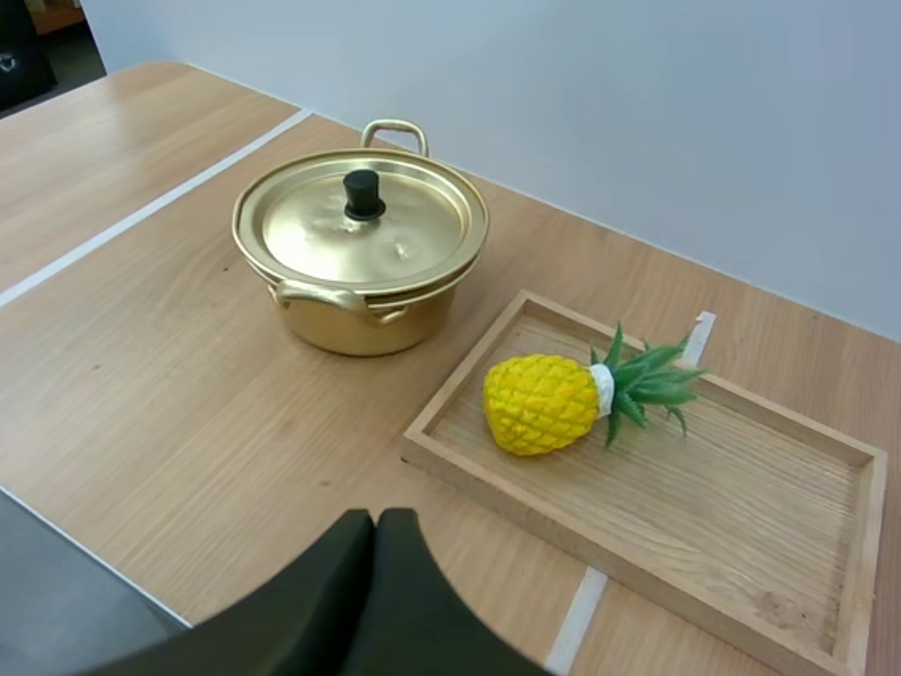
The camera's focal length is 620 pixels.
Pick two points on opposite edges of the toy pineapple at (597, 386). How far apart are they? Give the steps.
Physical size ~ 13.4 cm
Opposite edges: (485, 403), (703, 371)
Apparent size = sqrt((703 - 485)**2 + (403 - 371)**2) = 220 px
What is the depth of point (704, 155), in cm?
48.1
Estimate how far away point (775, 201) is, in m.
0.47
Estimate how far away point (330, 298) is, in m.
0.35
